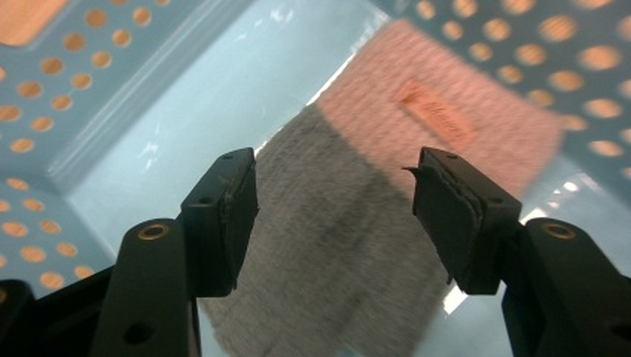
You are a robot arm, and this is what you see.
**Question:** Say how far the small sewn label @ (x=423, y=104) is from the grey cloth @ (x=343, y=278). No need to be exact.
**Answer:** 4 in

